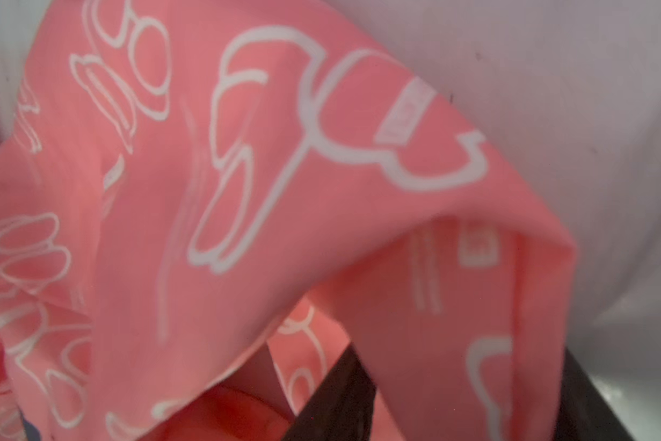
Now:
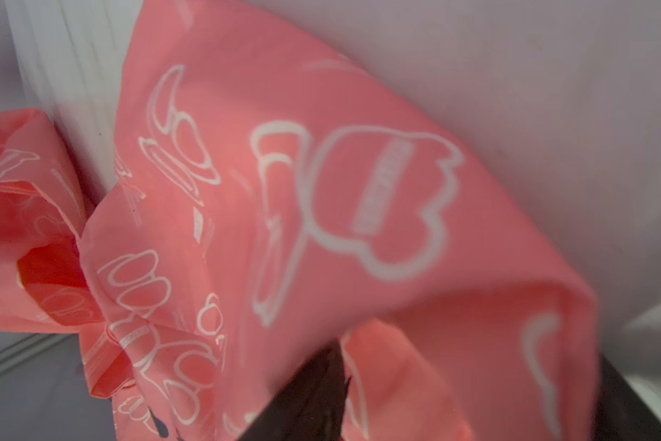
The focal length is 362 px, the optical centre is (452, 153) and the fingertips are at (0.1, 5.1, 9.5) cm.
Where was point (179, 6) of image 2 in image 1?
out of view
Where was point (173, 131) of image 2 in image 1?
[131, 41]
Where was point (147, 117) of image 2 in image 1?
[89, 28]
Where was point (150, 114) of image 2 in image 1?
[94, 24]
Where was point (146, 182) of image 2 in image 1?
[62, 121]
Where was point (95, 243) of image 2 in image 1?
out of view
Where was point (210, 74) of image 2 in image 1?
out of view
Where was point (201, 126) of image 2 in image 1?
[172, 33]
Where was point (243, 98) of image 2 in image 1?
out of view
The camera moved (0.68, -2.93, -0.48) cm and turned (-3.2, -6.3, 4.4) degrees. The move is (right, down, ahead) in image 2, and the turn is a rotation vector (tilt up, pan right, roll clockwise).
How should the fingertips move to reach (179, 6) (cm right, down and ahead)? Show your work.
Match in image 1: out of view, so can't triangulate
Estimated depth ≈ 12.5 cm
Right of the camera ≈ -9.5 cm
Down from the camera ≈ -4.7 cm
From the fingertips = (right, down, depth) - fingertips = (-9.5, -4.7, 12.5) - (0.1, 5.1, 9.5) = (-9.6, -9.8, 3.0) cm
Between the fingers? no
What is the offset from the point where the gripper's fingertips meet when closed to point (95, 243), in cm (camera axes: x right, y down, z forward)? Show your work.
Match in image 1: out of view, so can't triangulate
Estimated depth ≈ 21.6 cm
Right of the camera ≈ -21.4 cm
Down from the camera ≈ 5.1 cm
From the fingertips = (right, down, depth) - fingertips = (-21.4, 5.1, 21.6) - (0.1, 5.1, 9.5) = (-21.5, 0.0, 12.1) cm
Between the fingers? no
